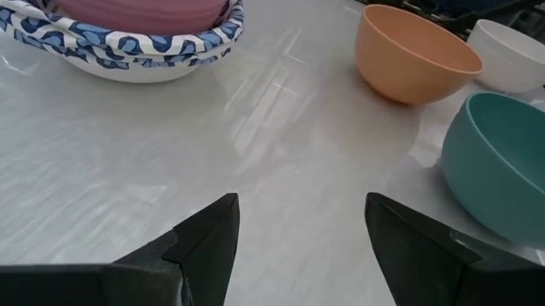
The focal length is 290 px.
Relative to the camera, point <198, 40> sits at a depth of 8 inches.
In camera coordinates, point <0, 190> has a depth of 6 inches.
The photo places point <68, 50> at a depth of 7 inches.
